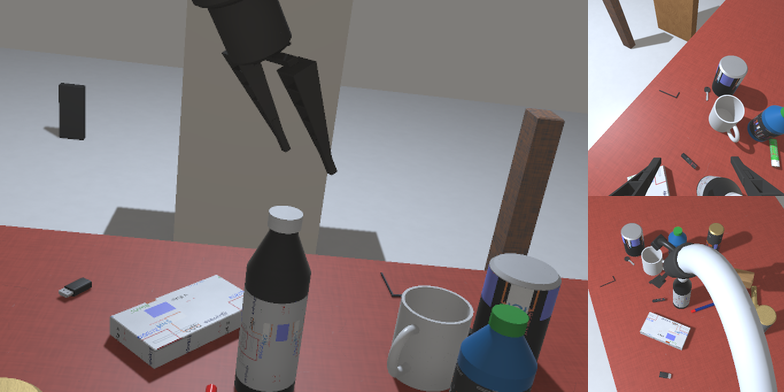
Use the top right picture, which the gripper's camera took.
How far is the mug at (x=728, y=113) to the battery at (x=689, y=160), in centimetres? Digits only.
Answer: 16.6
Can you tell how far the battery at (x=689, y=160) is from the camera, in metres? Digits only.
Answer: 0.325
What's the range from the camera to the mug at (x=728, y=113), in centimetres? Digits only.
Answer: 38.8
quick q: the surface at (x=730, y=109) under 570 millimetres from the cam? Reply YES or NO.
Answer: YES
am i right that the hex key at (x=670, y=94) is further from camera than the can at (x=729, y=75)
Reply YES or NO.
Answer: YES
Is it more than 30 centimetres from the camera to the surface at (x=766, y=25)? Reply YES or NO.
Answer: YES
